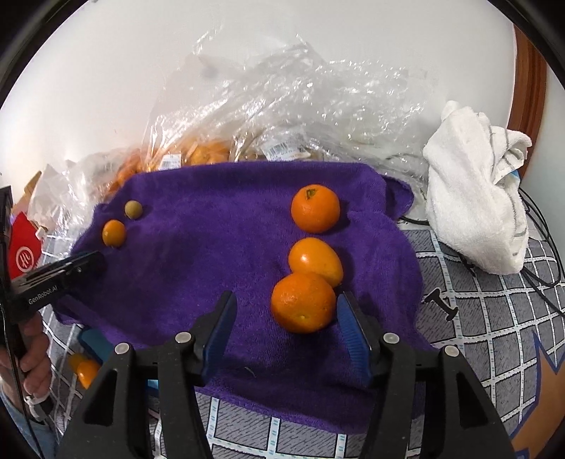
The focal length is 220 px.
Nearer to camera: the surface at 208,286, or the surface at 204,172?
(A) the surface at 208,286
(B) the surface at 204,172
A
What's the as-the-crow-flies distance from the surface at 280,257 to the surface at 264,164?
(A) 168 mm
(B) 106 mm
(C) 423 mm
(D) 266 mm
B
What's the 3D distance the surface at 235,352 to the surface at 177,301?
(A) 256 mm
(B) 493 mm
(C) 133 mm
(D) 69 mm
D
How far does the camera sit from the surface at 264,164?
(A) 132 mm
(B) 221 mm
B
From this vantage point, how far off is the surface at 280,257?
(A) 179 mm
(B) 40 mm
(C) 85 mm
(D) 377 mm
A
